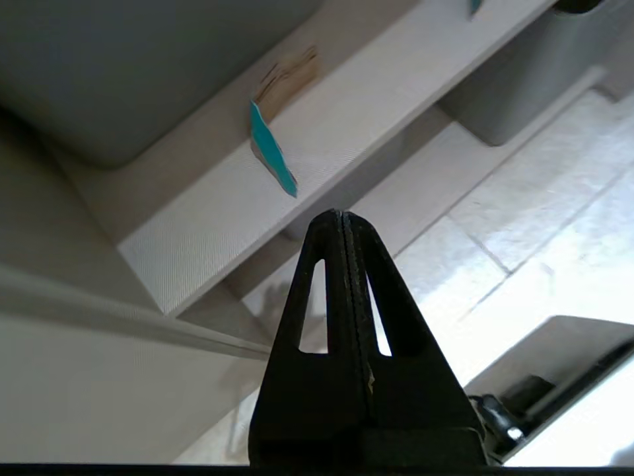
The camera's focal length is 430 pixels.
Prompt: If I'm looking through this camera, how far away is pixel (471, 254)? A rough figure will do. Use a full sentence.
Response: The camera is separated from pixel (471, 254) by 0.70 meters.

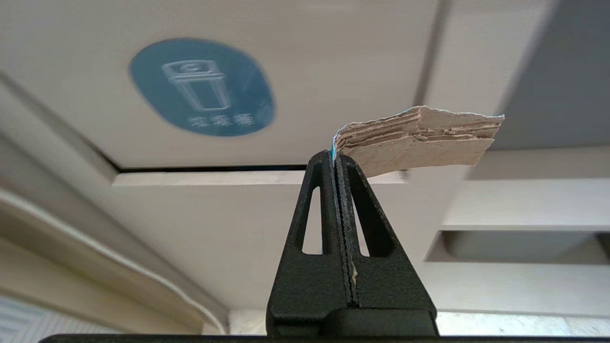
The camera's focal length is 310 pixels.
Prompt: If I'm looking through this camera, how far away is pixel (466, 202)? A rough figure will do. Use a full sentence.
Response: The camera is separated from pixel (466, 202) by 0.38 meters.

